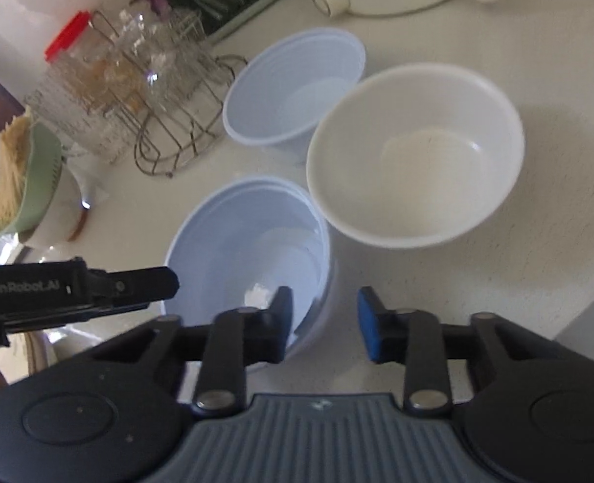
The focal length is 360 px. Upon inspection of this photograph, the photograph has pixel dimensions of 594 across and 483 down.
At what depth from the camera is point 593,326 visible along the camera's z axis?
5.40 inches

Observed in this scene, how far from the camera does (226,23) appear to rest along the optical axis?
0.411m

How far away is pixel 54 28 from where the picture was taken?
38.5cm

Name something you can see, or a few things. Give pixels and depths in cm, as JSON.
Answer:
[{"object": "white glossy bowl", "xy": [415, 155], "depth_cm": 22.5}]

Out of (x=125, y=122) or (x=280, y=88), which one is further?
(x=125, y=122)

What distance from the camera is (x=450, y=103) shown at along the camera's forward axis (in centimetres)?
19.5

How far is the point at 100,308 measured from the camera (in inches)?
5.62

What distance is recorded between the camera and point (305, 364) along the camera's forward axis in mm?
210

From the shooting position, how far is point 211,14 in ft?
1.298

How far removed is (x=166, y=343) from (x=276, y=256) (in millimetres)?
129

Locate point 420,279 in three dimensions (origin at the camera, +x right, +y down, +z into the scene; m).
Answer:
(0.070, 0.023, 0.196)

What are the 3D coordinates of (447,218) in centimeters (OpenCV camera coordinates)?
(9.0, -1.2, 20.0)

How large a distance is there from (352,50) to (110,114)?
12.01 inches

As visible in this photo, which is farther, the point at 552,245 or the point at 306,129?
the point at 306,129

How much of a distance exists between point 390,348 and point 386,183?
156mm

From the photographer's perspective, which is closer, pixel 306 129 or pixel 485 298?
pixel 485 298

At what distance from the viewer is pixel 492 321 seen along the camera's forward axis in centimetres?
8.2

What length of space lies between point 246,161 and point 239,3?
265mm
